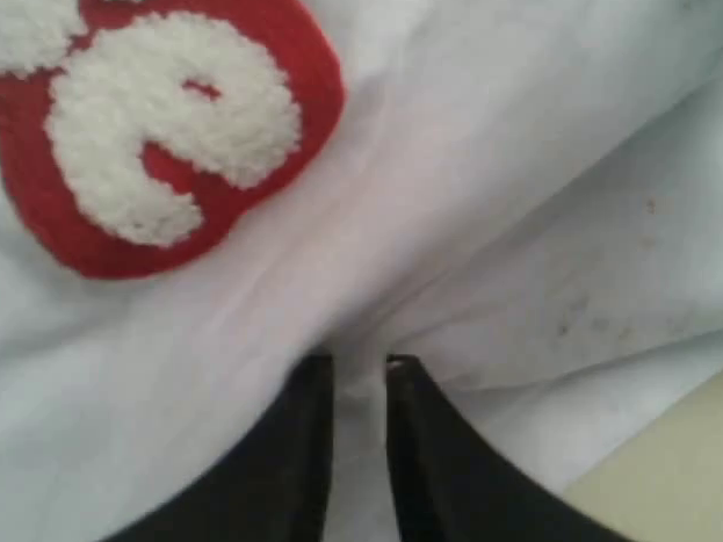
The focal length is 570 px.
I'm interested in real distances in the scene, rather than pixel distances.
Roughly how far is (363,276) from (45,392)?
0.067 metres

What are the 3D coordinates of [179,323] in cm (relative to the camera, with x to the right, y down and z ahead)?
(-3.8, 1.1, 12.1)

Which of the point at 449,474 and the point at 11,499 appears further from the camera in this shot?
the point at 11,499

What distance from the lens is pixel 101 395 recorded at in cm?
11.7

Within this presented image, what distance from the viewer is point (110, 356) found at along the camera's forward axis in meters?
0.118

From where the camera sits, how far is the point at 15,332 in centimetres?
10.9

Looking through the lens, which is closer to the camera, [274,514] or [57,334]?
[274,514]

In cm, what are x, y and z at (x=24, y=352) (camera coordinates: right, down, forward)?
(-6.4, 1.5, 11.1)

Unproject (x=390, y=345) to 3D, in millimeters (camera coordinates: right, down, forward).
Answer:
(7, 17, 136)

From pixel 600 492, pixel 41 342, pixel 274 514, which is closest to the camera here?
pixel 274 514

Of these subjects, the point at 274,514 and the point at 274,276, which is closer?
the point at 274,514

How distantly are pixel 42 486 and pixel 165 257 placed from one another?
0.050 meters

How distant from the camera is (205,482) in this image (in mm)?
73

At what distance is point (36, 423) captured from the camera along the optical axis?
0.113 meters

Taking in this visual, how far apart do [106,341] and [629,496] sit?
144 millimetres

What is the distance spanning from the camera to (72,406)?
0.116 meters

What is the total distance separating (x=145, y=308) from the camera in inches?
4.70

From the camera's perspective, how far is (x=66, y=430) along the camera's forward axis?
0.116 meters

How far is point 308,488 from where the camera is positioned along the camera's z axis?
0.271 feet

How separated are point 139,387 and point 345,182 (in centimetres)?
6.1

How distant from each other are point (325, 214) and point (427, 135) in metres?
0.029

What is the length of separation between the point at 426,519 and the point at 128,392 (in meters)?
0.073

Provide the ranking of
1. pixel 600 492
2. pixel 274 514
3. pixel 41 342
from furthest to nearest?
pixel 600 492, pixel 41 342, pixel 274 514
